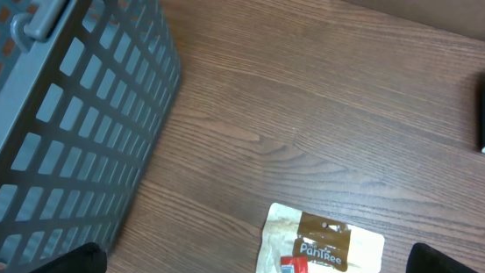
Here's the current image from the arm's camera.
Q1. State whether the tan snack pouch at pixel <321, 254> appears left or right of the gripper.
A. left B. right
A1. B.

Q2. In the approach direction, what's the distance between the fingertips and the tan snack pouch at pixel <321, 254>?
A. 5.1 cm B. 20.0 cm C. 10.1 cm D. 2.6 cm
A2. B.

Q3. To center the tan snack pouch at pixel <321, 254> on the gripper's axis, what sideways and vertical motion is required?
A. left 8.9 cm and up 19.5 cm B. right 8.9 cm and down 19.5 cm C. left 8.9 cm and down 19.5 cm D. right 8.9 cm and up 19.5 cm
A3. B.

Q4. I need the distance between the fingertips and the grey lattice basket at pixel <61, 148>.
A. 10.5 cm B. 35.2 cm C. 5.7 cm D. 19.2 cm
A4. D.

